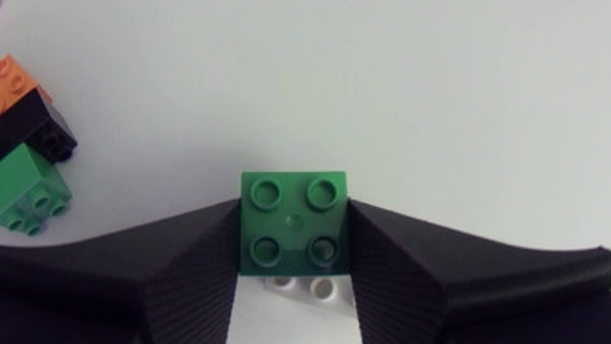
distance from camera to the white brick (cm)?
Roughly 15.1 centimetres.
